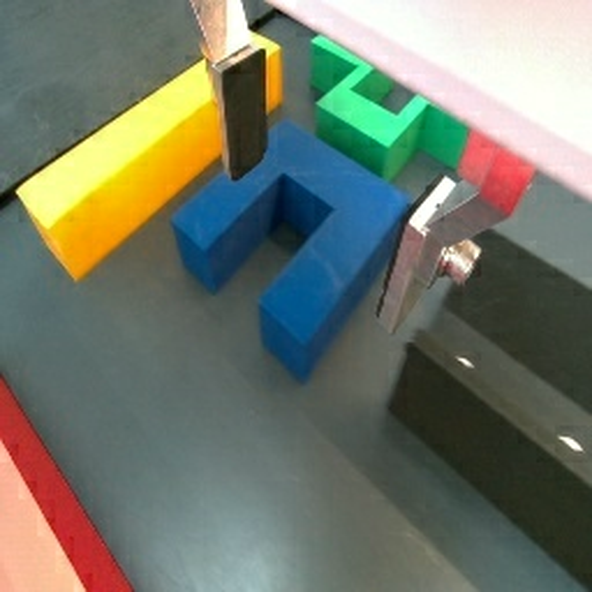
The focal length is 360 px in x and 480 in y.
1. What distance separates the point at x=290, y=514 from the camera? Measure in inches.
6.4 inches
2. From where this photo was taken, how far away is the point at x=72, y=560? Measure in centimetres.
11.0 centimetres
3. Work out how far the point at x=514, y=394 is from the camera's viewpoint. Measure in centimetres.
17.9 centimetres
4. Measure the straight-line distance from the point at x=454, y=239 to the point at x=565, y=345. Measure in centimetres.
11.7 centimetres
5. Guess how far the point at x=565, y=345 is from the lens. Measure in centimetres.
17.6 centimetres
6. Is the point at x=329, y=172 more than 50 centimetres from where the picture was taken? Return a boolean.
False
